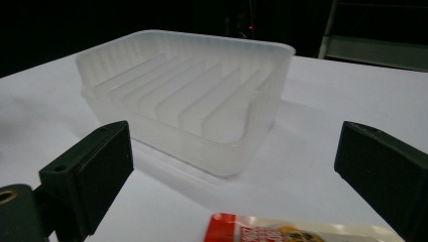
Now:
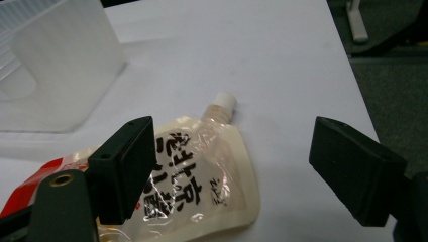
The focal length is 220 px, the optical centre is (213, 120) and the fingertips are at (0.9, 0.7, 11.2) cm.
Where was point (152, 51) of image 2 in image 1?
[302, 119]
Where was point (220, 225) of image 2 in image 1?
out of view
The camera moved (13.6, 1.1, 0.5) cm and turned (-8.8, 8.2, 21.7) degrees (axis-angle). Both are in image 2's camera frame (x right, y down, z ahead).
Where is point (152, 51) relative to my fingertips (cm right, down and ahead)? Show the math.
Same point in image 1: (302, 119)
Lens distortion: small
Corrected for the turn = (302, 119) rotated by (8.8, -8.2, -21.7) degrees = (257, 60)
Disparity in x = 257 − 152 = 105 px
Pixels from centre = 257 − 213 = 44 px
Depth = (focal length × move right − pixels from centre × move ahead) ÷ disparity = (220 × 13.6 − 44 × 0.5) ÷ 105 = (2992 − 22) ÷ 105 = 2970 ÷ 105 = 28.3 cm
Right of the camera = (x − centre x) × depth ÷ focal length = (152 − 213) × 28.3 ÷ 220 = -7.8 cm
Down from the camera = (y − centre y) × depth ÷ focal length = (51 − 120) × 28.3 ÷ 220 = -8.9 cm
From the fingertips = (right, down, depth) − fingertips = (-7.8, -8.9, 28.3) − (0.9, 0.7, 11.2) = (-8.7, -9.6, 17.1) cm
Is that point where the fingertips would close? no
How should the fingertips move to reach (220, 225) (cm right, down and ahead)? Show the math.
Same point in image 1: out of view, so can't triangulate
Estimated depth ≈ 12.1 cm
Right of the camera = (x − centre x) × depth ÷ focal length = (220 − 213) × 12.1 ÷ 220 = 0.4 cm
Down from the camera = (y − centre y) × depth ÷ focal length = (225 − 120) × 12.1 ÷ 220 = 5.8 cm
From the fingertips = (right, down, depth) − fingertips = (0.4, 5.8, 12.1) − (0.9, 0.7, 11.2) = (-0.5, 5.1, 0.9) cm
Is that point where the fingertips would close? no
